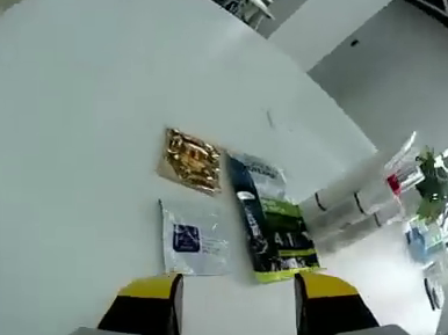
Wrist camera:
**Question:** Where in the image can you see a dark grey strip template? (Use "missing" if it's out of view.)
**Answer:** missing

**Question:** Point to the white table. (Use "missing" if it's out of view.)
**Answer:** [40, 135]

